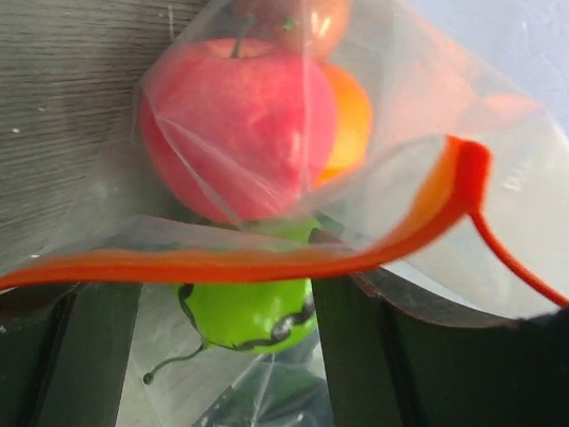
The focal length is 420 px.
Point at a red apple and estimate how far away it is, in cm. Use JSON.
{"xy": [237, 123], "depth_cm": 16.3}
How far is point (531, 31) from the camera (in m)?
0.457
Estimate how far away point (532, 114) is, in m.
0.472
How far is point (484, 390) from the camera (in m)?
0.053
